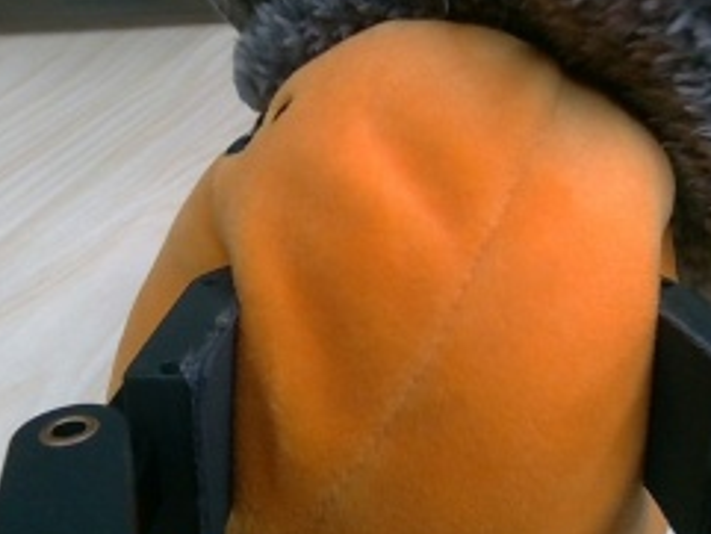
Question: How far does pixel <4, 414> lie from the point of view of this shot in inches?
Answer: 7.6

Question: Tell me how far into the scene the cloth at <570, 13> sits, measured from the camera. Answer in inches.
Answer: 3.7

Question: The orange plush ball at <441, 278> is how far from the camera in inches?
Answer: 3.0

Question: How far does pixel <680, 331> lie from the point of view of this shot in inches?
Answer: 3.1

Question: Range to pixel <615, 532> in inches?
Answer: 3.2

